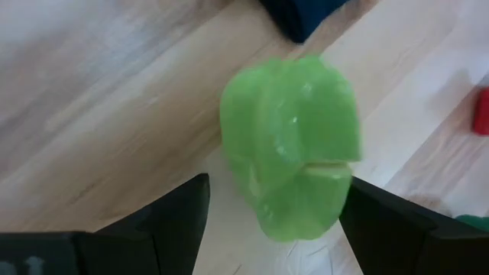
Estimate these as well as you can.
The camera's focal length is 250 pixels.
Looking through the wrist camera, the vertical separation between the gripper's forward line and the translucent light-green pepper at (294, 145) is 0.9 in up.
